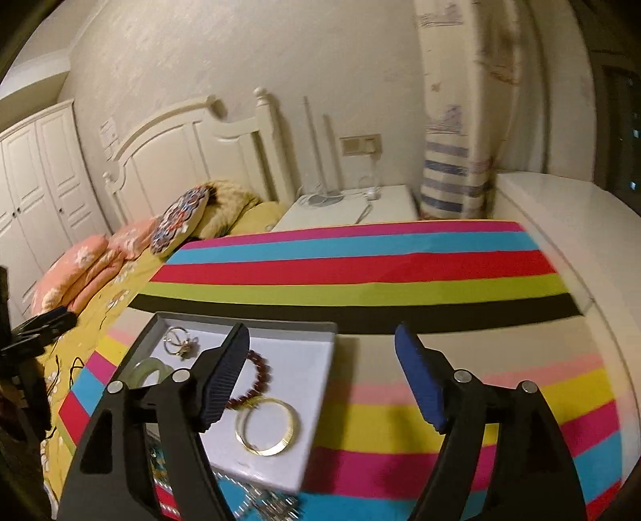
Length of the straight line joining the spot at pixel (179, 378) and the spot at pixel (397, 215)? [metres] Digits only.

0.819

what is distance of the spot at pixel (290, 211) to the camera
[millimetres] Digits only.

1036

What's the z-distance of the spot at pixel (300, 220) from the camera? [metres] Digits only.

0.928

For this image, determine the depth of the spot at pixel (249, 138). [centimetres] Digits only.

100.6

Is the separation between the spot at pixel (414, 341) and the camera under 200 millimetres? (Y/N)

Y.

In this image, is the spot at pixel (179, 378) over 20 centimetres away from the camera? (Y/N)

N.

